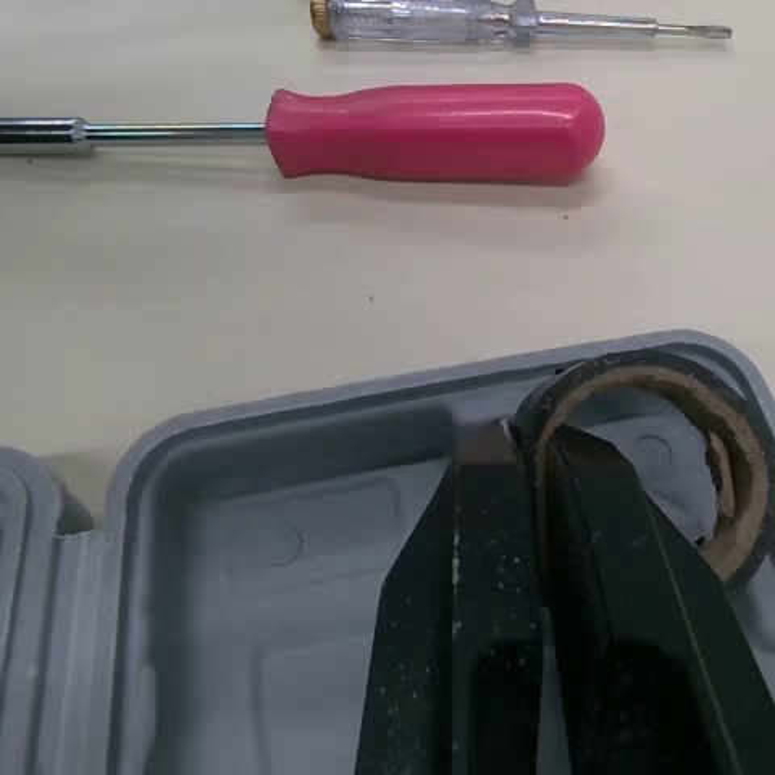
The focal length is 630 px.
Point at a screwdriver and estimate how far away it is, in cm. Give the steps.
Location: (533, 133)
Edge pixels: (283, 91), (283, 175)
Span in the image = 175 - 91 = 84 px
Actual span ≈ 2.1 cm
Distance = focal length · actual span / span in the image = 630 · 2.1 / 84 = 15.8 cm
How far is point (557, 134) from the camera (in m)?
0.155
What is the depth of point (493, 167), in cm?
16.3
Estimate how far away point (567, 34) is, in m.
0.203
